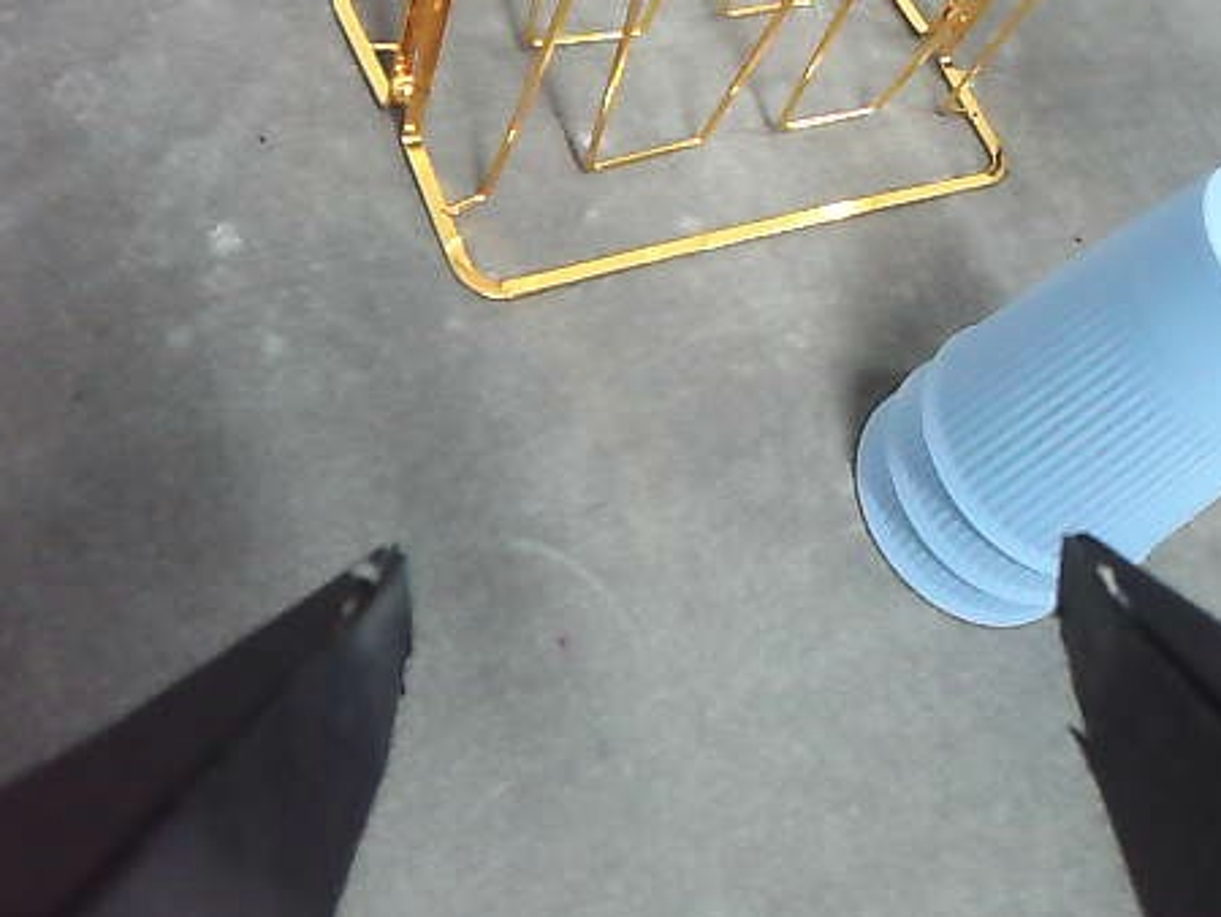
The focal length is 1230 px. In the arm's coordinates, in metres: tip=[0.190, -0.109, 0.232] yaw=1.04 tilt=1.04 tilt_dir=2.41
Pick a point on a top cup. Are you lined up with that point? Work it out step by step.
Top cup: pixel (1206, 351)
Going straight down, the gripper lands: below the picture
Gap right in the picture ≈ 0.141 m
Gap up in the picture ≈ 0.108 m
Picture right, in the arm's axes = (cos(yaw), sin(yaw)) = (cos(1.04), sin(1.04)) = (0.506, 0.862)
Picture up, in the arm's axes = (-sin(yaw), cos(yaw)) = (-0.862, 0.506)
Move = gap right × picture right + gap up × picture up = 0.141 × (0.506, 0.862) + 0.108 × (-0.862, 0.506) = (-0.022, 0.176) m
Goal = tip + move = (0.190, -0.109) + (-0.022, 0.176) = (0.168, 0.067) m
Distance to move = √((-0.022)² + 0.176²) = 0.177 m
Lined up (within 0.02 m)? 0.177 ≥ 0.02, so no
